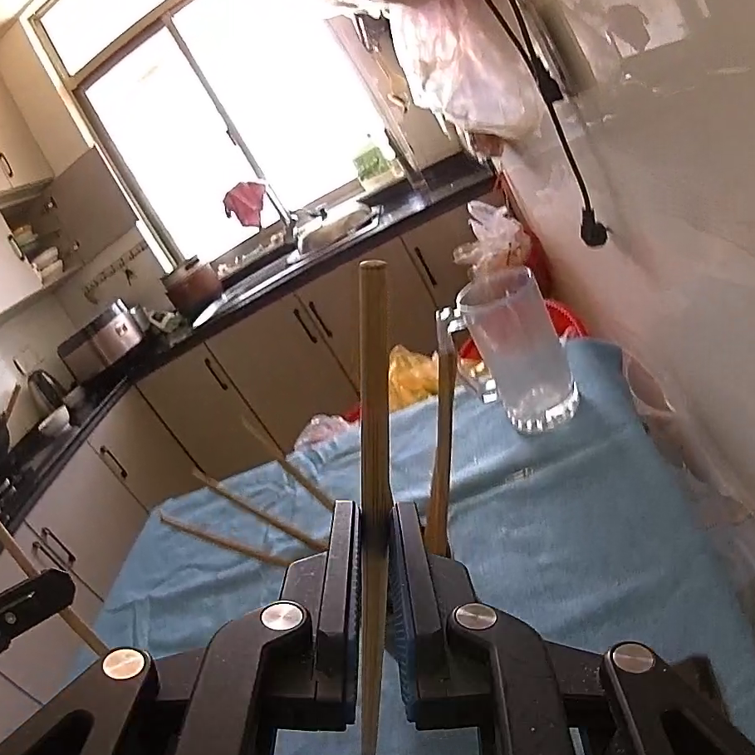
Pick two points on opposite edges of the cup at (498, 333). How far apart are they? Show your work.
Real size ≈ 17.0 cm
Edge pixels: (476, 278), (539, 431)
Size in the image = √((539 - 476)² + (431 - 278)²) = 165 px
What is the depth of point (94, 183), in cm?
191.8
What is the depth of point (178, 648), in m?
0.471
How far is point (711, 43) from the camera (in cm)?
20.1
